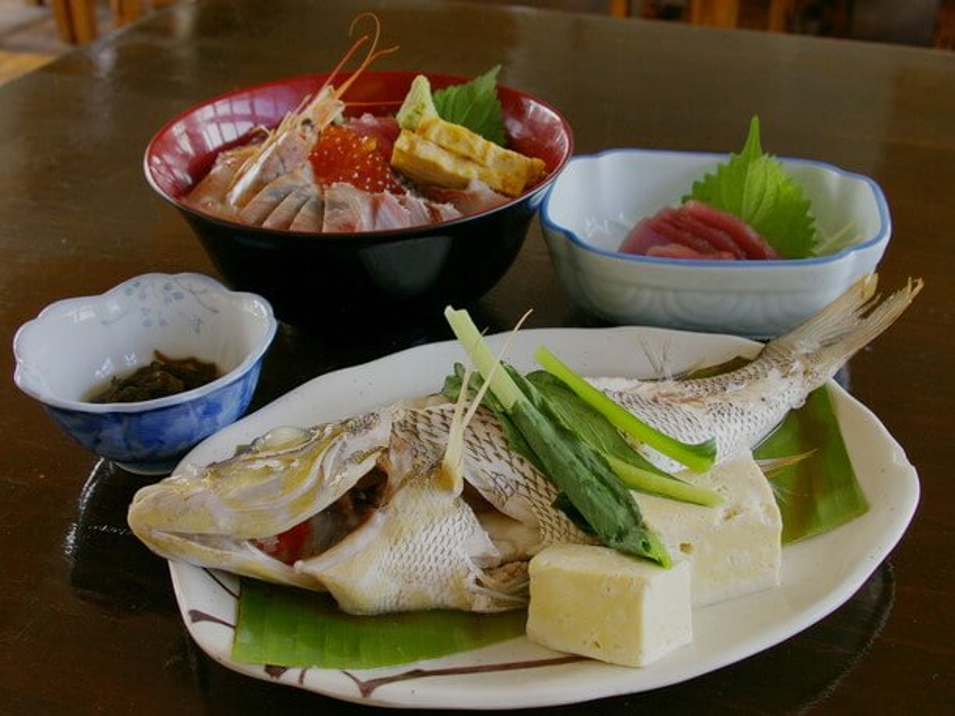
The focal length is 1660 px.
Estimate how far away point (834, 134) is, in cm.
90.2
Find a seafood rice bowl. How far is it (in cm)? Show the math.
Location: (342, 217)
Edge pixels: (149, 180), (536, 208)
Size in pixels = √((536 − 149)² + (208 − 180)²) = 388 px
Actual size ≈ 15.7 cm
Distance = focal length × actual size / size in pixels = 1660 × 15.7 / 388 = 67.2 cm
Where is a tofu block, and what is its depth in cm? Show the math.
Location: (607, 604)
Edge pixels: (531, 590), (690, 620)
Size in pixels = √((690 − 531)² + (620 − 590)²) = 162 px
Actual size ≈ 5.1 cm
Distance = focal length × actual size / size in pixels = 1660 × 5.1 / 162 = 52.3 cm
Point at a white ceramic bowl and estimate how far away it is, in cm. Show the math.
Location: (701, 284)
Edge pixels: (545, 234), (879, 259)
Size in pixels = √((879 − 545)² + (259 − 234)²) = 335 px
Actual size ≈ 13.9 cm
Distance = focal length × actual size / size in pixels = 1660 × 13.9 / 335 = 68.9 cm
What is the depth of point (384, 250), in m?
0.643
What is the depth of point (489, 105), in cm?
75.7
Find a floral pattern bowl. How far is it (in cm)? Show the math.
Location: (133, 345)
Edge pixels: (17, 386), (273, 336)
Size in pixels = √((273 − 17)² + (386 − 336)²) = 261 px
Actual size ≈ 10.0 cm
Distance = focal length × actual size / size in pixels = 1660 × 10.0 / 261 = 63.6 cm
